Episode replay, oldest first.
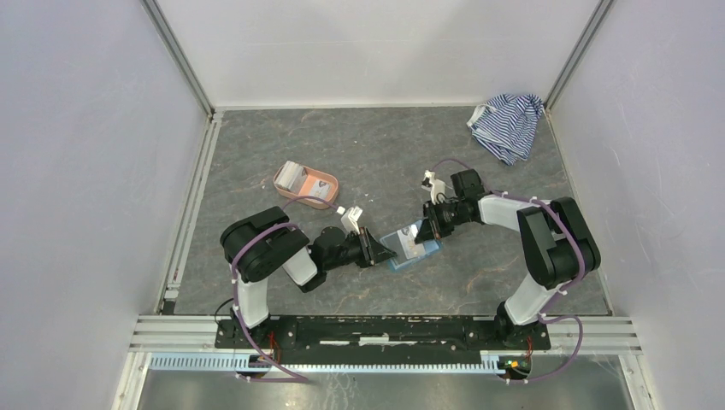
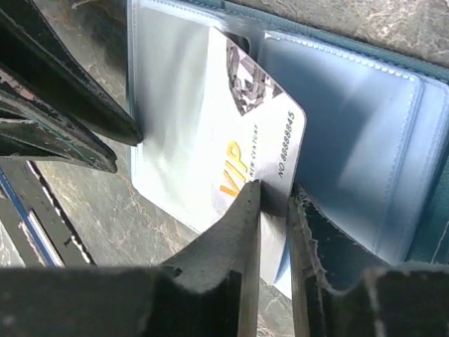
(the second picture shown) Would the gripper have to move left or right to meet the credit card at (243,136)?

Left.

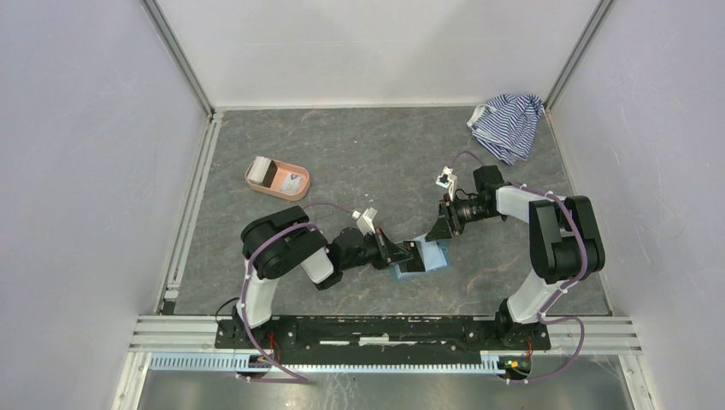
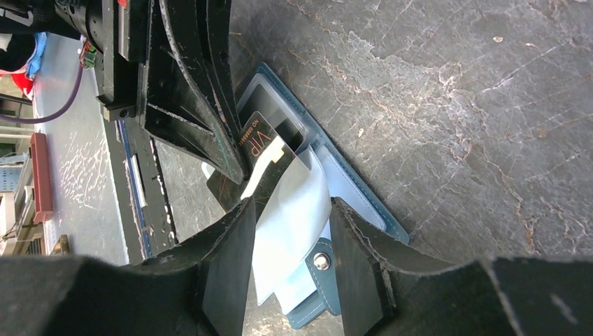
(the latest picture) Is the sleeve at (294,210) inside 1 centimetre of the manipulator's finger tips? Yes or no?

No

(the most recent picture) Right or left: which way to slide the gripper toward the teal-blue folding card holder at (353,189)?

Right.

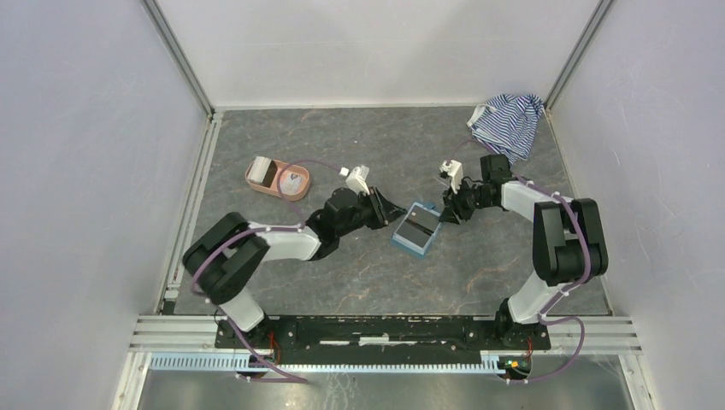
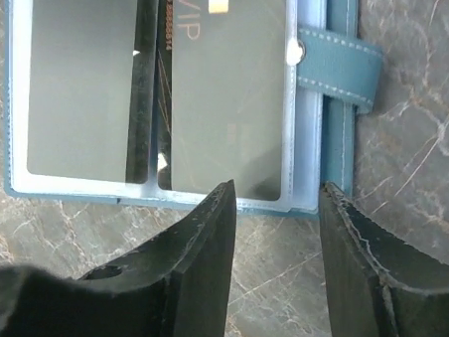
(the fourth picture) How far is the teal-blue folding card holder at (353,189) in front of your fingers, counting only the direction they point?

1.8 centimetres from the fingertips.

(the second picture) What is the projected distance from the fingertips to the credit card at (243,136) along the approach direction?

About 1.2 centimetres along the axis.

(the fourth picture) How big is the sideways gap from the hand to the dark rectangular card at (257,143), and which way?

Around 2.2 centimetres left.

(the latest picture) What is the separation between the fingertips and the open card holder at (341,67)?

approx 4.9 centimetres

